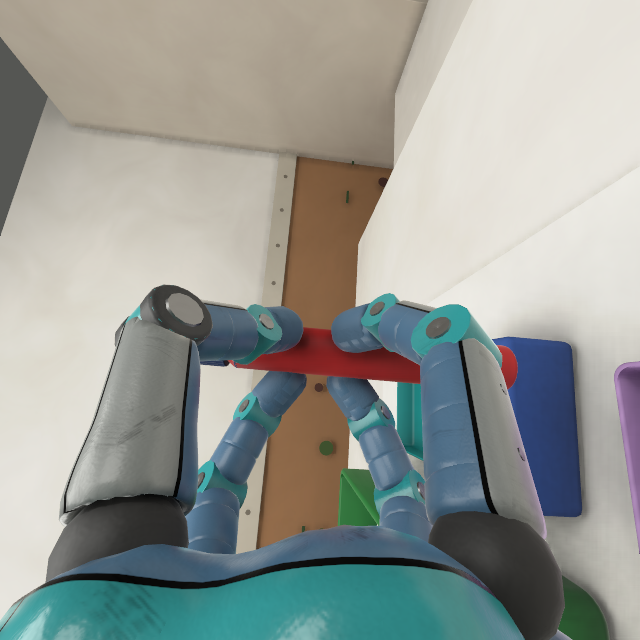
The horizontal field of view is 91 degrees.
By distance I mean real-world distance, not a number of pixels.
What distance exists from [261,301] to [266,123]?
32.07 inches

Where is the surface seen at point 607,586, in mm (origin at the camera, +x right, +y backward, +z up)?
(161, -177, -150)

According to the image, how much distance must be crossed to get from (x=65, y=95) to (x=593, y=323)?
6.545ft

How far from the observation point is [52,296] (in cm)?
134.4

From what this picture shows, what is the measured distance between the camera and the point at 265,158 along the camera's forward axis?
1602 mm

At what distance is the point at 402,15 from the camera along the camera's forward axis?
100.1cm

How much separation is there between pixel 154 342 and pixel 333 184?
1.700m

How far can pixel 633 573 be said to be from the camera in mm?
165

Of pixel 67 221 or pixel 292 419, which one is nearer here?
pixel 292 419

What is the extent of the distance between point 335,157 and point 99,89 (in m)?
1.060

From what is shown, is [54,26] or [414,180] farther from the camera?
[54,26]

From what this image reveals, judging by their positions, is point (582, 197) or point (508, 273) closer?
point (582, 197)

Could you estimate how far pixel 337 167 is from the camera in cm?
163.2

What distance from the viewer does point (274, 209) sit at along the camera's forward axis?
1.525 meters

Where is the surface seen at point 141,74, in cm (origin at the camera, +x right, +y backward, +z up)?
(-71.1, -125.4, 97.8)

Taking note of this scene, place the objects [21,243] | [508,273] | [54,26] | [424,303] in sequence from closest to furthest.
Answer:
[508,273], [424,303], [54,26], [21,243]

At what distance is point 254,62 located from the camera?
1177mm

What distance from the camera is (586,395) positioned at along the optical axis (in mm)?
200

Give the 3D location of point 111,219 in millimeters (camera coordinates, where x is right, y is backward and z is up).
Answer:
(-959, -1448, 462)

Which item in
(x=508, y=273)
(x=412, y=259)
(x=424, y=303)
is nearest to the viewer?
(x=508, y=273)

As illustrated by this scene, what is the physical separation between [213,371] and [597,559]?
1312 mm

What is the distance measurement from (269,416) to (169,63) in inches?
62.47

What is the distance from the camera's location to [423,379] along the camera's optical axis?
0.214 feet
